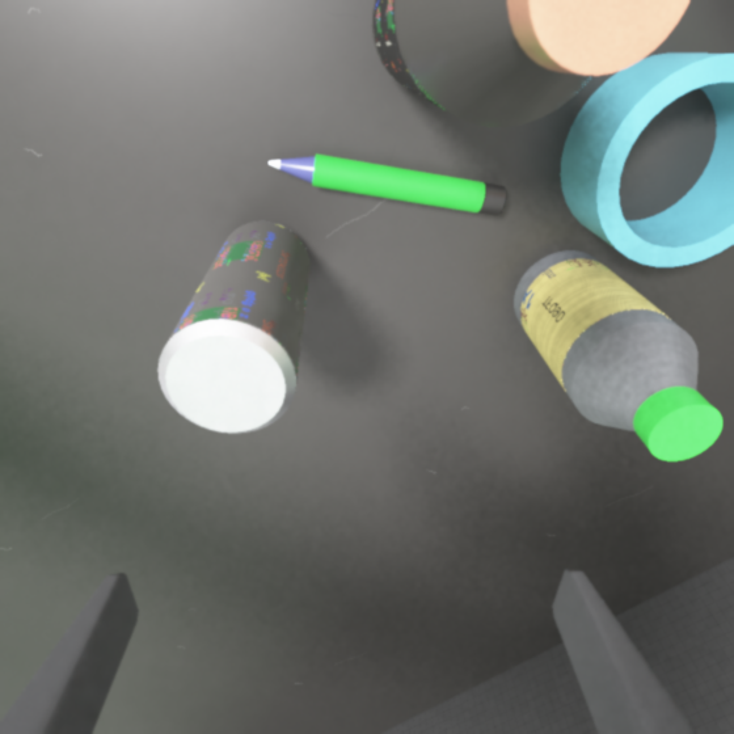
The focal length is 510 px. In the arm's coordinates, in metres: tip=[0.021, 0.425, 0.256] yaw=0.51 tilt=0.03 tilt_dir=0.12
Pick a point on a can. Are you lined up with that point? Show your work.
Can: at (241, 333)
Spot straight below the gripper: (340, 245)
Gap right in the image: about -0.037 m
Gap up in the image: about 0.012 m, after correcting for the viewing angle (in raw pixels, the point is below the landing spot)
Image right, in the arm's axes = (cos(yaw), sin(yaw)) = (cos(0.51), sin(0.51)) = (0.873, 0.488)
Image up, in the arm's axes = (-sin(yaw), cos(yaw)) = (-0.488, 0.873)
Move = gap right * image right + gap up * image up = -0.037 * (0.873, 0.488) + 0.012 * (-0.488, 0.873) = (-0.038, -0.008) m
New position = tip + move = (0.021, 0.425) + (-0.038, -0.008) = (-0.017, 0.417) m
Distance to move = sqrt((-0.038)^2 + (-0.008)^2) = 0.039 m
Lined up (within 0.02 m)? 0.039 >= 0.02, so no
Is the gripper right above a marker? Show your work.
Marker: at (396, 184)
Spot straight below the gripper: (340, 245)
Gap right in the image: about 0.030 m
Gap up in the image: about 0.039 m
Image right, in the arm's axes = (cos(yaw), sin(yaw)) = (cos(0.51), sin(0.51)) = (0.873, 0.488)
Image up, in the arm's axes = (-sin(yaw), cos(yaw)) = (-0.488, 0.873)
Move = gap right * image right + gap up * image up = 0.030 * (0.873, 0.488) + 0.039 * (-0.488, 0.873) = (0.007, 0.049) m
New position = tip + move = (0.021, 0.425) + (0.007, 0.049) = (0.028, 0.474) m
Distance to move = sqrt(0.007^2 + 0.049^2) = 0.049 m
Lined up (within 0.02 m)? 0.049 >= 0.02, so no
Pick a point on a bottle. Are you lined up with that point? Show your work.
Bottle: at (492, 62)
Spot straight below the gripper: (340, 245)
Gap right in the image: about 0.035 m
Gap up in the image: about 0.098 m
Image right, in the arm's axes = (cos(yaw), sin(yaw)) = (cos(0.51), sin(0.51)) = (0.873, 0.488)
Image up, in the arm's axes = (-sin(yaw), cos(yaw)) = (-0.488, 0.873)
Move = gap right * image right + gap up * image up = 0.035 * (0.873, 0.488) + 0.098 * (-0.488, 0.873) = (-0.017, 0.103) m
New position = tip + move = (0.021, 0.425) + (-0.017, 0.103) = (0.004, 0.528) m
Distance to move = sqrt((-0.017)^2 + 0.103^2) = 0.104 m
Lined up (within 0.02 m)? 0.104 >= 0.02, so no
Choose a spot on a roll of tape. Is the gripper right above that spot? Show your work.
Roll of tape: at (610, 144)
Spot straight below the gripper: (340, 245)
Gap right in the image: about 0.126 m
Gap up in the image: about 0.065 m
Image right, in the arm's axes = (cos(yaw), sin(yaw)) = (cos(0.51), sin(0.51)) = (0.873, 0.488)
Image up, in the arm's axes = (-sin(yaw), cos(yaw)) = (-0.488, 0.873)
Move = gap right * image right + gap up * image up = 0.126 * (0.873, 0.488) + 0.065 * (-0.488, 0.873) = (0.078, 0.118) m
New position = tip + move = (0.021, 0.425) + (0.078, 0.118) = (0.099, 0.543) m
Distance to move = sqrt(0.078^2 + 0.118^2) = 0.141 m
Lined up (within 0.02 m)? 0.141 >= 0.02, so no
